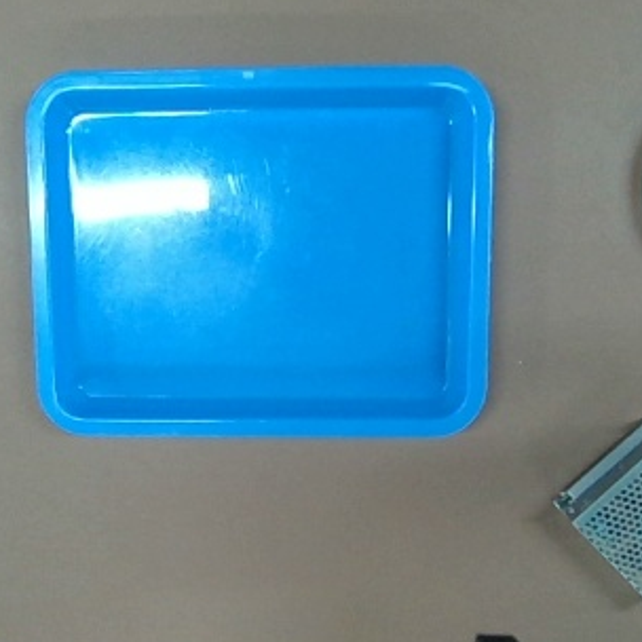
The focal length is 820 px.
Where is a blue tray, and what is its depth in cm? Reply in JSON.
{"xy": [265, 239], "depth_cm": 61.9}
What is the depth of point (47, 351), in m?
0.611
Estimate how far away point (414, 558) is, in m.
0.652
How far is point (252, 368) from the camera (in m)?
0.634
